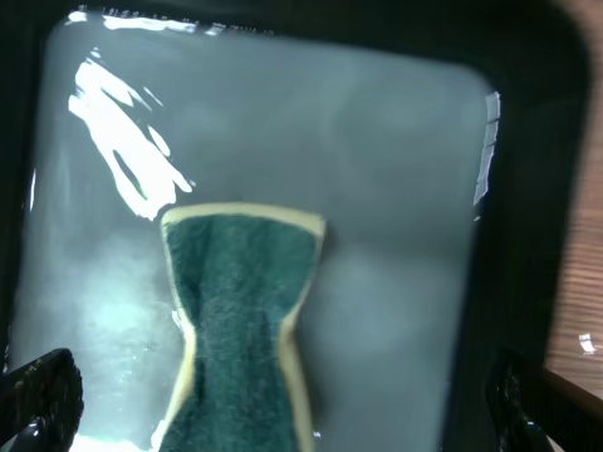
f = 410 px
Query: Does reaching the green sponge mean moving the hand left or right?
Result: Left, that's it.
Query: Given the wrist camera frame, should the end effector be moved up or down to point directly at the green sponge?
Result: Up, in its own frame.
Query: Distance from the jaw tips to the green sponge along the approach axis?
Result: Still 39 millimetres.
